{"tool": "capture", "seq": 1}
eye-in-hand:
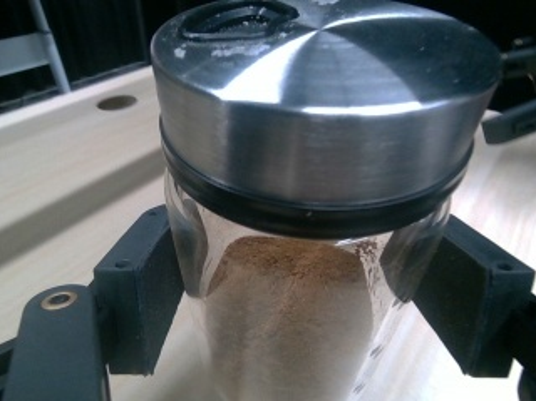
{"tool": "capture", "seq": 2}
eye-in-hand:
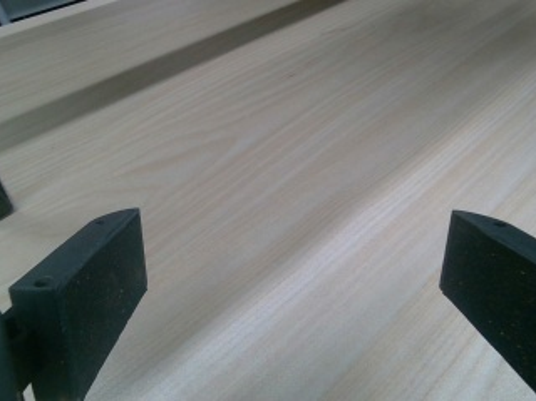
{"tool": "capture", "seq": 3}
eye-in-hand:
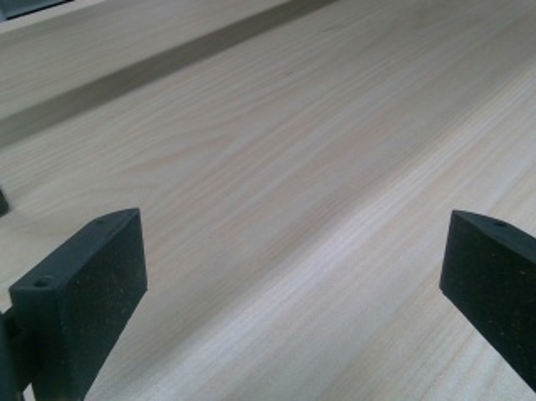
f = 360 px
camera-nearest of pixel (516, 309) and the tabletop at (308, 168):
pixel (516, 309)
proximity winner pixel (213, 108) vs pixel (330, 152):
pixel (330, 152)
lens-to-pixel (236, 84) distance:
23.0 centimeters
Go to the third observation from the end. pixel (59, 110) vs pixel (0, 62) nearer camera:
pixel (59, 110)
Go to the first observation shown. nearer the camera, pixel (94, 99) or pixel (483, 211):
pixel (483, 211)
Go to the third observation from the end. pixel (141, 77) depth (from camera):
45.3 centimeters
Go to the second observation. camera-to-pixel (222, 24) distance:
31.3 centimeters
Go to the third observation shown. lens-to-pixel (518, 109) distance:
19.4 centimeters
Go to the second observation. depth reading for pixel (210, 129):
19.9 centimeters
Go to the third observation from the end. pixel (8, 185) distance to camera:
25.4 centimeters
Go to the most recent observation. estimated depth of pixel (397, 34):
27.1 centimeters
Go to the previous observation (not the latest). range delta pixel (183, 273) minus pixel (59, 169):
-4.7 centimeters
